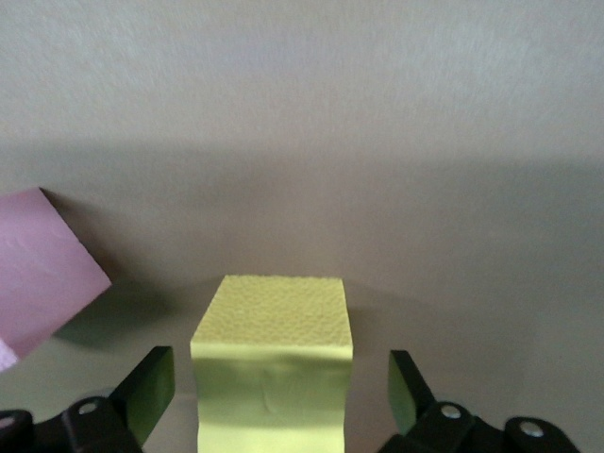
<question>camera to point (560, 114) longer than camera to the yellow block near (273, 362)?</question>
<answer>Yes</answer>
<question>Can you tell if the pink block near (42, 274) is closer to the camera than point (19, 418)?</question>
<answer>No</answer>
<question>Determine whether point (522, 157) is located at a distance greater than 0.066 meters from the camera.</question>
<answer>Yes</answer>
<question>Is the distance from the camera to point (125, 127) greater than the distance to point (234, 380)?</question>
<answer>Yes</answer>
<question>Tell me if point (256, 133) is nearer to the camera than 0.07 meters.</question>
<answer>No</answer>
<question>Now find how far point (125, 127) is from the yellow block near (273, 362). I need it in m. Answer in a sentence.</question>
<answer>The Euclidean distance from the yellow block near (273, 362) to point (125, 127) measures 0.120 meters.</answer>
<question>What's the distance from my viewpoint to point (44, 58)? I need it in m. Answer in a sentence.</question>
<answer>Point (44, 58) appears at a camera distance of 0.155 meters.</answer>
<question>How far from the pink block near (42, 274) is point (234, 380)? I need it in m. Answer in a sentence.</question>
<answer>The 3D distance between point (234, 380) and the pink block near (42, 274) comes to 0.093 meters.</answer>
